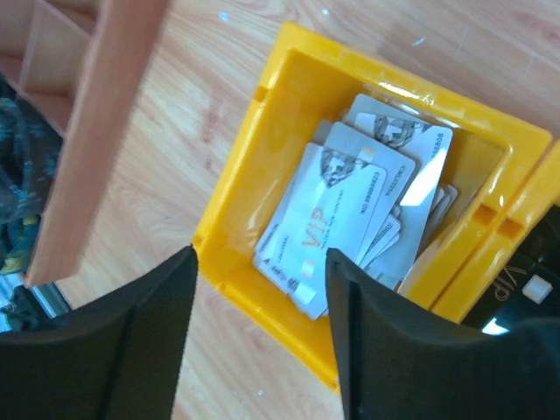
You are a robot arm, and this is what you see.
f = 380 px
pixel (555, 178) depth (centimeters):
12.6
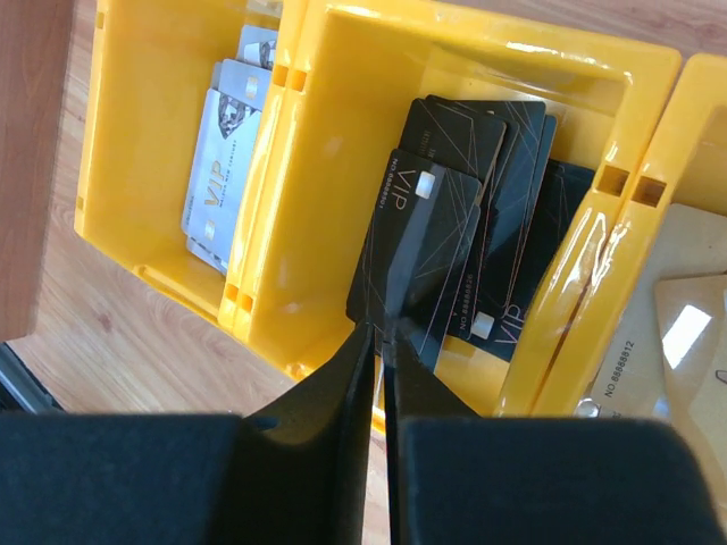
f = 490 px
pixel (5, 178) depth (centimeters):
39.2
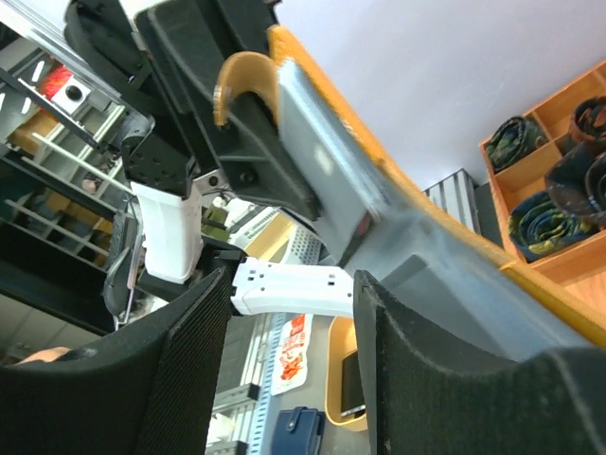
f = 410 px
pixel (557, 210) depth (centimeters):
47.3
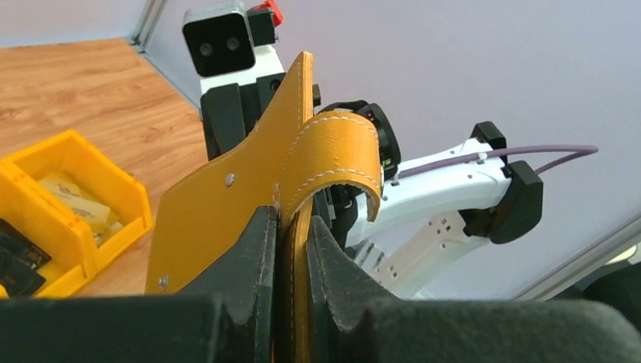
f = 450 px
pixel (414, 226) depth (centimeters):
97.0
